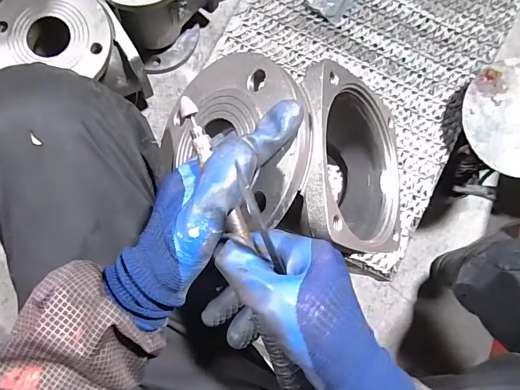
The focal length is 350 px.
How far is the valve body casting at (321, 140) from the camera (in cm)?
32.7
